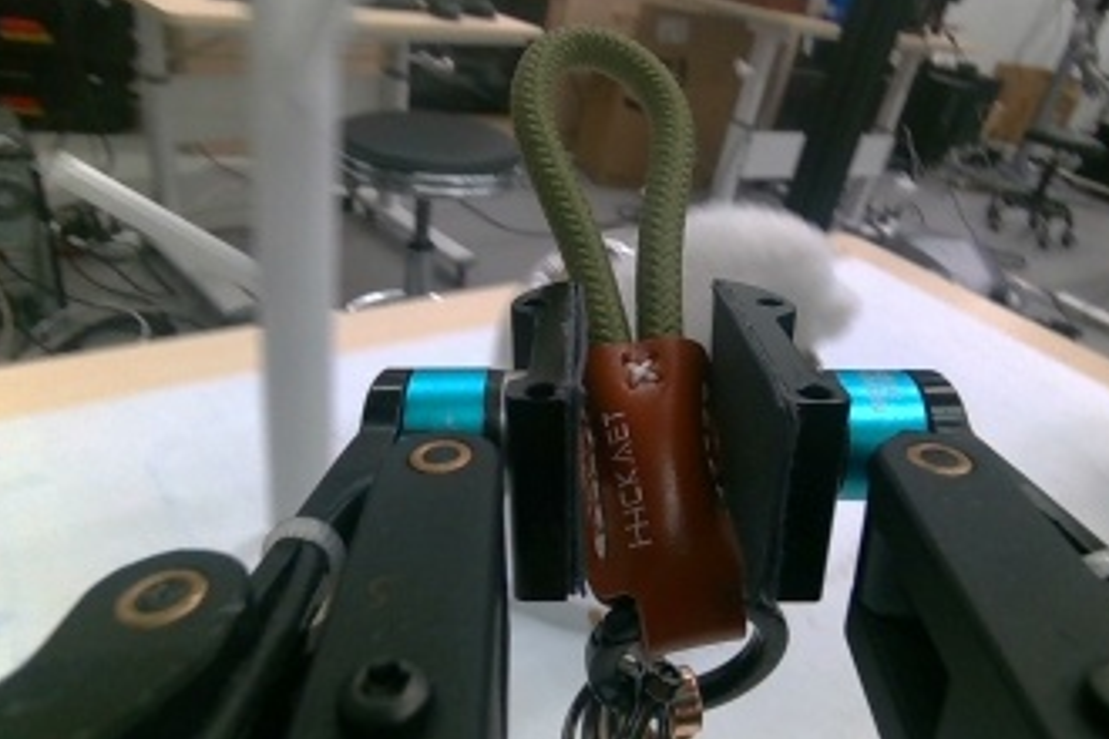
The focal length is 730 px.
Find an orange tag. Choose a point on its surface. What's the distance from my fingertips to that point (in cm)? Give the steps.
Where the fingertips would meet: at (644, 387), depth ~ 11.4 cm
Orange tag: at (663, 549), depth ~ 8.8 cm
Forward = object depth - fingertip depth = 8.8 - 11.4 = -2.6 cm
Right of the fingertips ~ 0.0 cm
Down from the fingertips ~ 1.8 cm
Straight-line distance = sqrt(forward**2 + right**2 + down**2) = sqrt((-2.6)**2 + 0.0**2 + 1.8**2) = 3.2 cm
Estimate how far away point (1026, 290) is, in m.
2.77
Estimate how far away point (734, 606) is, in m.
0.09
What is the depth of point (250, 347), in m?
0.40
